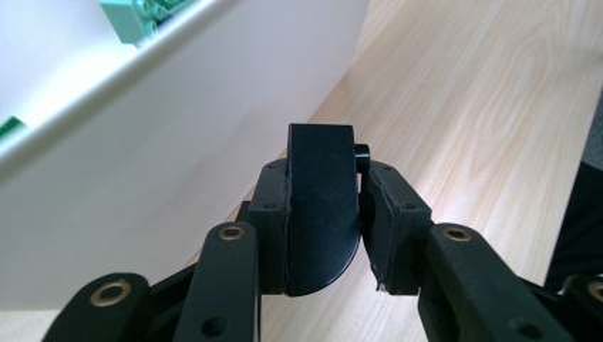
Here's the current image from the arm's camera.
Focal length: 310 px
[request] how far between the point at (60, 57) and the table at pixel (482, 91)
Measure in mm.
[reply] roughly 328 millimetres
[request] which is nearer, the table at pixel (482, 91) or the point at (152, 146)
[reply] the point at (152, 146)
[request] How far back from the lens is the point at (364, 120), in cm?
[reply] roughly 23.9 centimetres
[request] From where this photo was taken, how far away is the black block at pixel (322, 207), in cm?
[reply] roughly 9.1 centimetres
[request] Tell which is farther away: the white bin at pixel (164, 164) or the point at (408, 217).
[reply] the white bin at pixel (164, 164)
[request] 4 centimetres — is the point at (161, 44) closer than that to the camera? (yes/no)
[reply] no
